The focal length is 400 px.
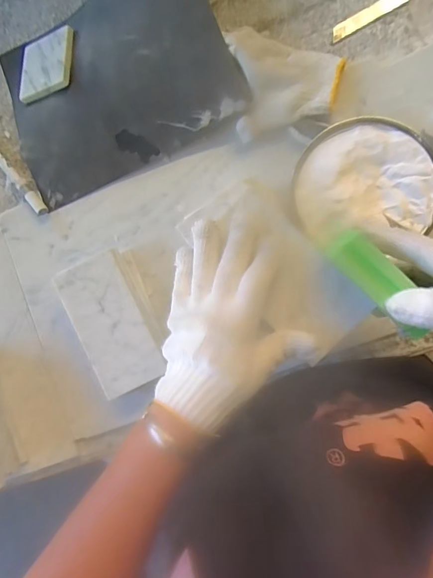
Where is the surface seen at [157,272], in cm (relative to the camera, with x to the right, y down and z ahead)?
(-7.2, -2.0, 48.4)

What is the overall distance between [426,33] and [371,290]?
1.154 ft

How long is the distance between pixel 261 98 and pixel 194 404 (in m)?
0.336

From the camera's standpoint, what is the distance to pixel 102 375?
44.5 centimetres

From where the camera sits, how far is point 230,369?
316 mm

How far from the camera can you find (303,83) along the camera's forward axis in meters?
0.439

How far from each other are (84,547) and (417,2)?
63.8 cm

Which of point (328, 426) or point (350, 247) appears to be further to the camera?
point (350, 247)

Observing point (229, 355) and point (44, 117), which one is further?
point (44, 117)

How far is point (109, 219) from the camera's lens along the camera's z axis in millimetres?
491

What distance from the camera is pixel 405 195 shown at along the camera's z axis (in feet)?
1.349

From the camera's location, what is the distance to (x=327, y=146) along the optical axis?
0.416m

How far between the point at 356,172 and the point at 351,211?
0.044 meters

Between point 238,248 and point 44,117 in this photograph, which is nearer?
point 238,248

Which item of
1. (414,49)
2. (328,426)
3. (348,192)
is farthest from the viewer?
(414,49)

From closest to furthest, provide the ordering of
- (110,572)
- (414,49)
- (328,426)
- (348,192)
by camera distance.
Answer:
1. (328,426)
2. (110,572)
3. (348,192)
4. (414,49)

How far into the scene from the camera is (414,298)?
0.961 feet

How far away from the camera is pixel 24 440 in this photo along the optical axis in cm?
51.1

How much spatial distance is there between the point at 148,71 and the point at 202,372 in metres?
0.344

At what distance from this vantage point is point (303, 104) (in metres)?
0.439

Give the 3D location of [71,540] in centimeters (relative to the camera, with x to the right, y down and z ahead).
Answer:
(-10.8, 18.8, 29.8)

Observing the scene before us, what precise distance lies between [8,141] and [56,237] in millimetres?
144

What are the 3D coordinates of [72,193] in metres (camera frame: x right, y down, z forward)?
(-0.178, -0.118, 0.493)
